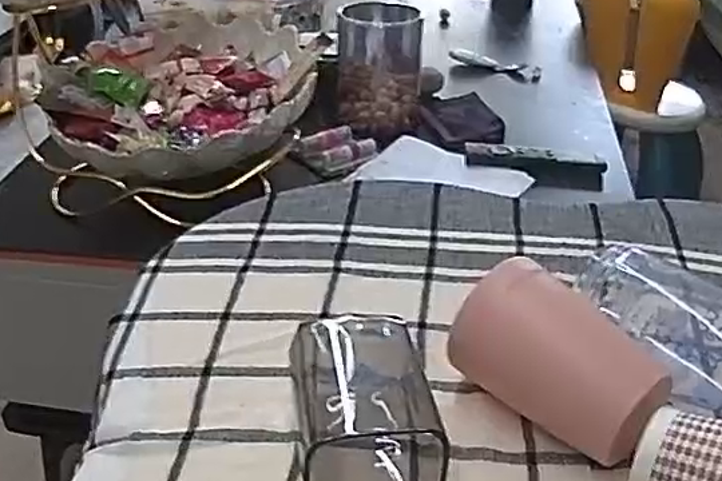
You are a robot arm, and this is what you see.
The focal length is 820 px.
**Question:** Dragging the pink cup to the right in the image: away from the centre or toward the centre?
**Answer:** away from the centre

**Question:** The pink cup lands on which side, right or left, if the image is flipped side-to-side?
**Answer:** left

